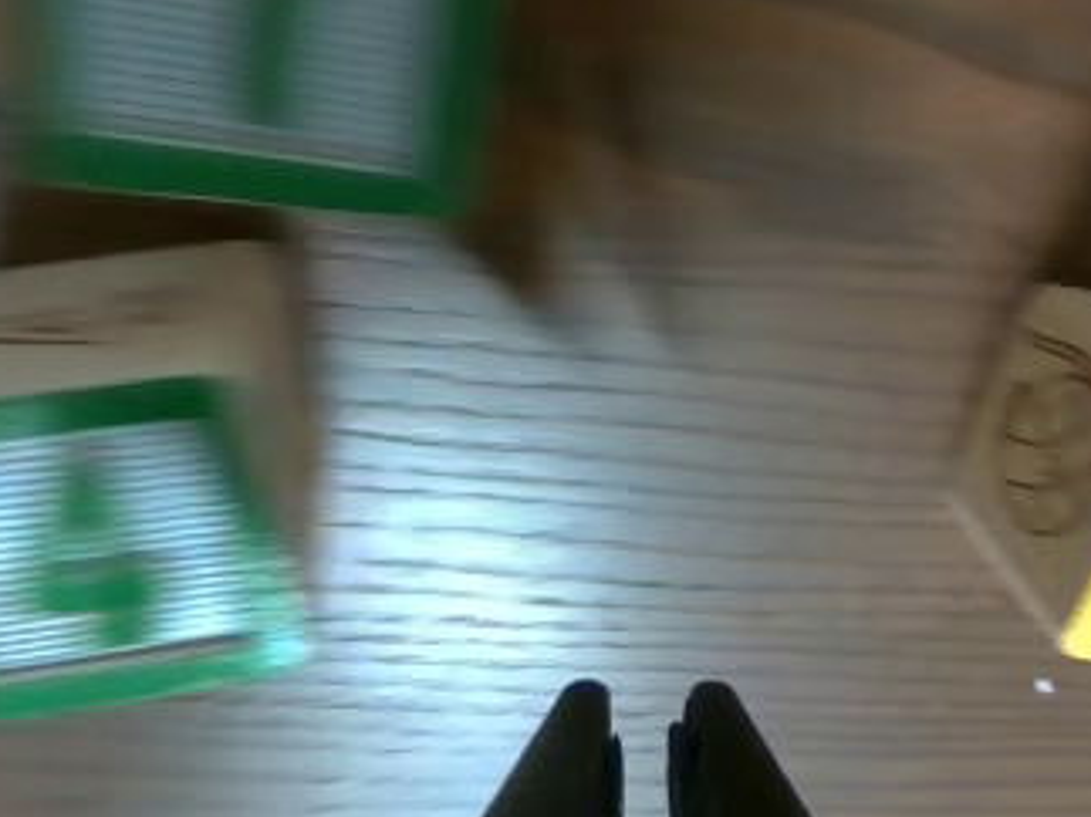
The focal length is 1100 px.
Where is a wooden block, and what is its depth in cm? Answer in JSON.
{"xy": [75, 440], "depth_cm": 8.3}
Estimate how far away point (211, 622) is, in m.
0.092
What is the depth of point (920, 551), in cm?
14.2
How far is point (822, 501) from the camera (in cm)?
13.6
